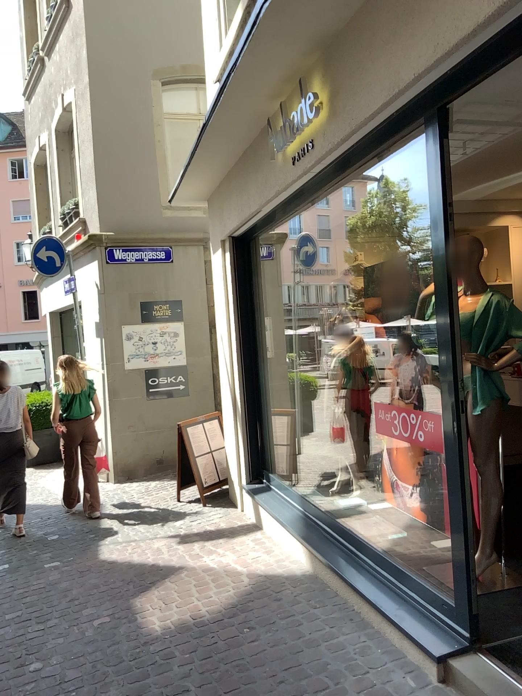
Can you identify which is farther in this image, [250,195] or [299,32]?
[250,195]

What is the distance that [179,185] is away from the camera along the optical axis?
479 cm

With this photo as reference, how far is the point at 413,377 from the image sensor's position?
11.4ft

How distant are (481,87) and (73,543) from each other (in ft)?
14.6

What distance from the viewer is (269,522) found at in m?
4.58

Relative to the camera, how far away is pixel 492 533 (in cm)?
299

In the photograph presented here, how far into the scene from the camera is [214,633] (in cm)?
297

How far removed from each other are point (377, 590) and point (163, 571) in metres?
1.67

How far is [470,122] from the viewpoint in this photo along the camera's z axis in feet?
8.66

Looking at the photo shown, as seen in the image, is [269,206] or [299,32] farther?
[269,206]

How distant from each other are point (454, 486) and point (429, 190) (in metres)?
1.22

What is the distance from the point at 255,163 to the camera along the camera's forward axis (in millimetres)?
4152

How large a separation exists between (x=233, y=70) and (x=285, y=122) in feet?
1.47

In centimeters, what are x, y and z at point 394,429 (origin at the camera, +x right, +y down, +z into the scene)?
(65, 41, 284)

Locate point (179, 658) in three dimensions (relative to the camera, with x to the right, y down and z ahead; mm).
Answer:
(-395, 1493, 2779)

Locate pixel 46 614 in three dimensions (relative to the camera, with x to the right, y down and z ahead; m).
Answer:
(-1.29, 1.61, 3.48)

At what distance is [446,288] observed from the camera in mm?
2393

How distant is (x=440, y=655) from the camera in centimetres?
233

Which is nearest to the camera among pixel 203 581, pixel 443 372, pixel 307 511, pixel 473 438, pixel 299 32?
pixel 443 372

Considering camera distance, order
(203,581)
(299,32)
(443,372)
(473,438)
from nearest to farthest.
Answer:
(443,372) < (299,32) < (473,438) < (203,581)

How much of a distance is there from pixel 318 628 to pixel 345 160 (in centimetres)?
235

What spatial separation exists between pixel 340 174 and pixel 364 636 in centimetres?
234
